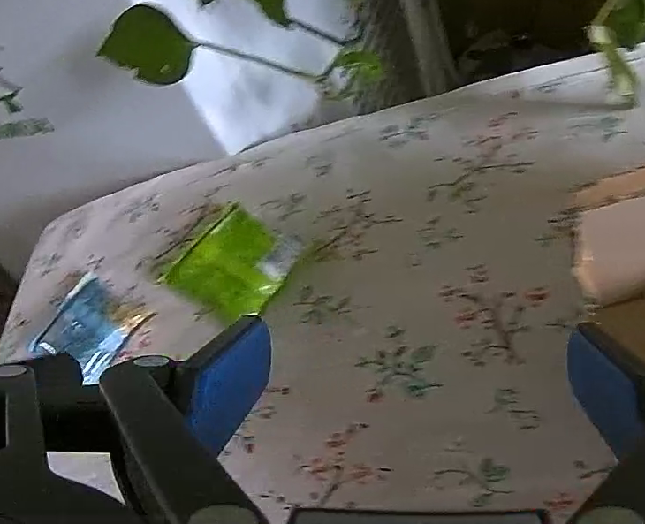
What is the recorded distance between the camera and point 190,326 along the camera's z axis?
0.375 meters

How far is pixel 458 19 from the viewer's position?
730mm

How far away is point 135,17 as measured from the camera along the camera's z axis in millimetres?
311

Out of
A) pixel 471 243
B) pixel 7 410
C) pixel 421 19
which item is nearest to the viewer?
pixel 7 410

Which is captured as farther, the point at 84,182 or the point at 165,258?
the point at 84,182

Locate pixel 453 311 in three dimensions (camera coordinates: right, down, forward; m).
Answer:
(0.063, 0.025, 0.315)

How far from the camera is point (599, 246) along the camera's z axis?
0.751ft

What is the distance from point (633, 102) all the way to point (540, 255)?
0.124 metres

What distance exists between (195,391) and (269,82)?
1.323 ft

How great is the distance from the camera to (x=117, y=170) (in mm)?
506

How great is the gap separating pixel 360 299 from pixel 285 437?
0.270 ft

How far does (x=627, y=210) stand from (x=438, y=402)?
0.123 m

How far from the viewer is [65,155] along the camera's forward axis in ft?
1.687

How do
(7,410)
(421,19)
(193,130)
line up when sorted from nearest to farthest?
(7,410)
(193,130)
(421,19)

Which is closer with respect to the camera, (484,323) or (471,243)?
(484,323)

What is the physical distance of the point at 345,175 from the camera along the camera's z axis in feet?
1.331

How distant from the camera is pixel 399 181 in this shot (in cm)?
38.4

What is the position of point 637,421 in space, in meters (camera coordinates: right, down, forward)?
(0.049, 0.027, 0.094)

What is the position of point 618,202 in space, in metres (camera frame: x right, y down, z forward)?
(0.103, -0.019, 0.214)

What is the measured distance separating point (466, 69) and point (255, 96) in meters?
0.383

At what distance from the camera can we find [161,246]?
0.431 m

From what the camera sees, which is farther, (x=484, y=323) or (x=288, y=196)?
(x=288, y=196)

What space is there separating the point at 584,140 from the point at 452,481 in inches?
8.16
